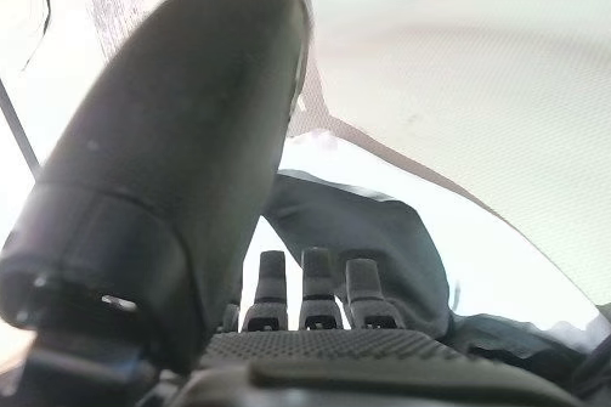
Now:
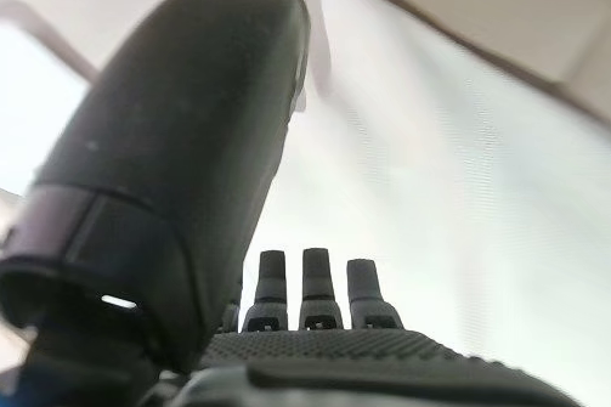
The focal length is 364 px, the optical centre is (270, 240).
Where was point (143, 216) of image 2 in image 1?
on the gripper
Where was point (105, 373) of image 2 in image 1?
on the gripper
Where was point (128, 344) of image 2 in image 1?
on the gripper
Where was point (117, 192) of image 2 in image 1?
on the gripper
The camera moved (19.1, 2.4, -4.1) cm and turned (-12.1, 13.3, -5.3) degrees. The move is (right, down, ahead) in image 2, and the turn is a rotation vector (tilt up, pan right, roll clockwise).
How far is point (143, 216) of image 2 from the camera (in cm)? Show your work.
In image 1: it moves with the camera, so can't triangulate
Estimated depth ~ 5.1 cm
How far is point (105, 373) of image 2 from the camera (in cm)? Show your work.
In image 1: it moves with the camera, so can't triangulate
Estimated depth ~ 5.4 cm
